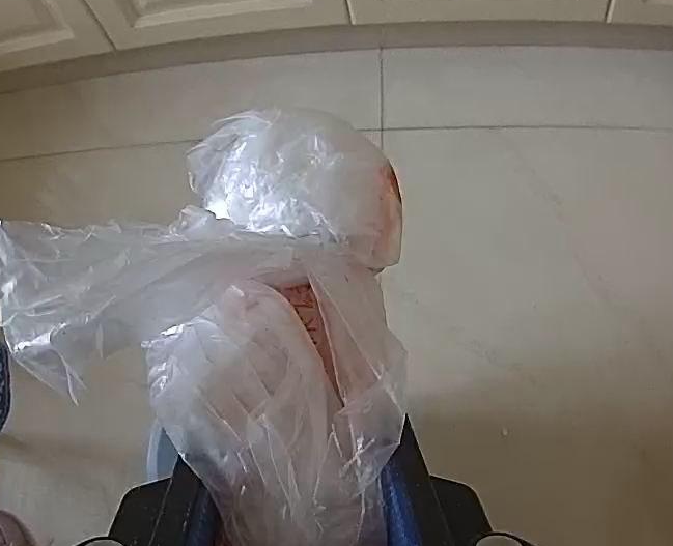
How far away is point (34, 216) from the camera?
986 millimetres

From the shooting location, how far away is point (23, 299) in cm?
9.9

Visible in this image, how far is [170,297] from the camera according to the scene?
3.93 inches

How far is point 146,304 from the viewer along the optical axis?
9.9cm

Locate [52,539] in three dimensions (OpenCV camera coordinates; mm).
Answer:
(-393, 377, 782)

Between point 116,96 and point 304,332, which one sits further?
point 116,96

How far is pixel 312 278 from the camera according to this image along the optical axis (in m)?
0.10

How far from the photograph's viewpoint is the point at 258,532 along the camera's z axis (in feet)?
0.32

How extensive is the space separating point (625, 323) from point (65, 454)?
790mm

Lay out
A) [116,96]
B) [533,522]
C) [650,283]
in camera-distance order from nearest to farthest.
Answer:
1. [533,522]
2. [650,283]
3. [116,96]

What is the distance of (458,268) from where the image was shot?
0.85m

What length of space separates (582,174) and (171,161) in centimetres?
62.6

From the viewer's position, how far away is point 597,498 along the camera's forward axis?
715 millimetres

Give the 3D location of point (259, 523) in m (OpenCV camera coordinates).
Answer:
(-0.012, 0.041, 0.098)

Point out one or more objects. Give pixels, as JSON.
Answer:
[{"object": "crumpled clear plastic bag", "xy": [277, 313]}]

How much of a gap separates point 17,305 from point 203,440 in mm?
40

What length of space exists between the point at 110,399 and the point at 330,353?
82.4 cm

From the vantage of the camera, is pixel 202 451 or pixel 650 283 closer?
pixel 202 451
